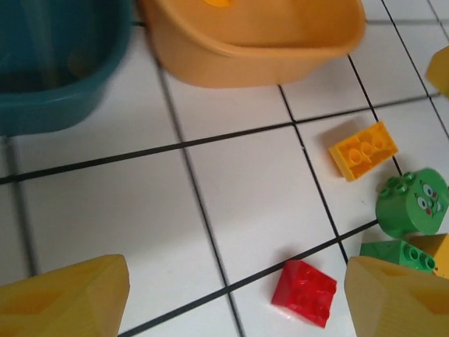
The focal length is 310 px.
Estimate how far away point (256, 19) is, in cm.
27.5
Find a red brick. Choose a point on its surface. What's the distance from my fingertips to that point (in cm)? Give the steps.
Where the fingertips would meet: at (237, 270), depth ≈ 9.4 cm
Red brick: at (304, 292), depth ≈ 19.6 cm
Forward = object depth - fingertip depth = 19.6 - 9.4 = 10.2 cm
Right of the fingertips ≈ 4.5 cm
Down from the fingertips ≈ 5.1 cm
Distance = √(forward² + right² + down²) = √(10.2² + 4.5² + 5.1²) = 12.3 cm
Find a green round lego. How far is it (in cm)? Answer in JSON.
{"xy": [413, 201], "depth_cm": 24.2}
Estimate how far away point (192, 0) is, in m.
0.253
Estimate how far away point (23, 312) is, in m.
0.063
